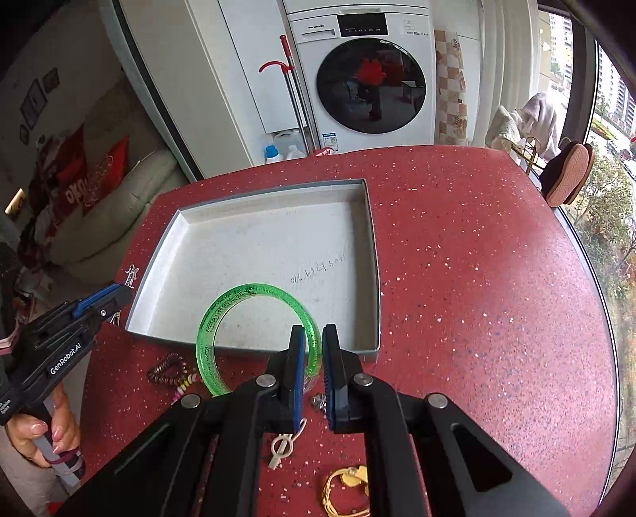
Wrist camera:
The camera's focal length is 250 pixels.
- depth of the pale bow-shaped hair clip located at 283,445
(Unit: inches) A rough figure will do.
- 7 in.
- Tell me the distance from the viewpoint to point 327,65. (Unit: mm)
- 772 mm.
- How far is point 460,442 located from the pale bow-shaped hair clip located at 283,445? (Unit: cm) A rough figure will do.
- 18 cm.
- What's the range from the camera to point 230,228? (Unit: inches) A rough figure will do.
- 13 in.
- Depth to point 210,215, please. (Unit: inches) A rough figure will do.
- 14 in.
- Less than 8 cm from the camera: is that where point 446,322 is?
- No.
